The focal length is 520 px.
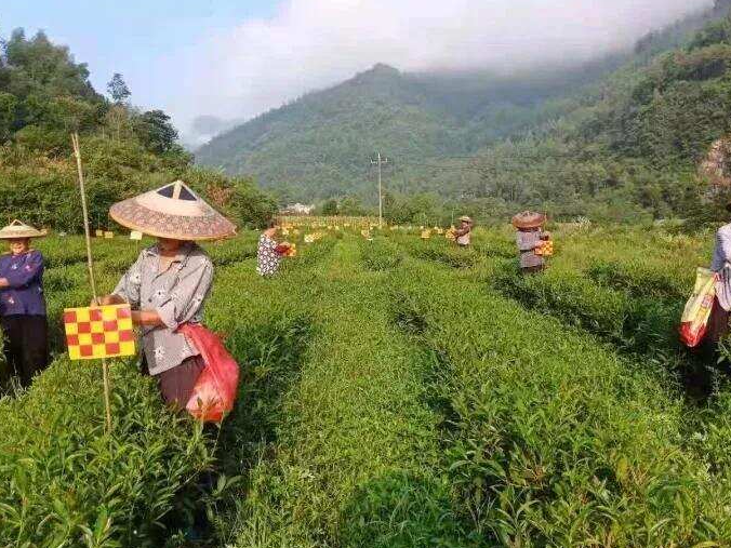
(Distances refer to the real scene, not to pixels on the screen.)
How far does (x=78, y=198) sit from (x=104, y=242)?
8.57 m

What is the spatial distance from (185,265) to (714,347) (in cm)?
448

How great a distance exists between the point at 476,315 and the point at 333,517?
342 centimetres

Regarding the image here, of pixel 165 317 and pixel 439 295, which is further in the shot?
pixel 439 295

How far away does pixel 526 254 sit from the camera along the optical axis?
10087 mm

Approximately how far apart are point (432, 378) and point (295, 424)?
5.09 ft

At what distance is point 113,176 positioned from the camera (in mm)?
32441

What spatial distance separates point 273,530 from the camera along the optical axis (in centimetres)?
328

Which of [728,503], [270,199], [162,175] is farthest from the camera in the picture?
[270,199]

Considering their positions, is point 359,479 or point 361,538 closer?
point 361,538

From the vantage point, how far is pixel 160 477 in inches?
108

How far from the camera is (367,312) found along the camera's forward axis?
29.2ft

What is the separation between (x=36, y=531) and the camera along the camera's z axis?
1.99m

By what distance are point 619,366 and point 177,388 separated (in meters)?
4.46

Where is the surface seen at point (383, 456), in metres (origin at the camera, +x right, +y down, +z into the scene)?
(0.14, 1.38, 3.94)

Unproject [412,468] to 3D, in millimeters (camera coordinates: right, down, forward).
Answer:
(342, 1405, 3760)

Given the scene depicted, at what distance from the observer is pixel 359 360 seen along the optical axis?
6280 mm

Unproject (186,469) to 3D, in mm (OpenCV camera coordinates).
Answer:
(-927, 1016, 2735)

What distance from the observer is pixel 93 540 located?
1933 millimetres

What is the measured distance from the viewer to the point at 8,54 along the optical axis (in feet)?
265

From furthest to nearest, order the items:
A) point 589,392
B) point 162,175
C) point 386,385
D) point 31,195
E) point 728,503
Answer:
point 162,175, point 31,195, point 386,385, point 589,392, point 728,503

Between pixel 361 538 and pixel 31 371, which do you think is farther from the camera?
pixel 31 371

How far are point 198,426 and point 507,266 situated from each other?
10.1 meters
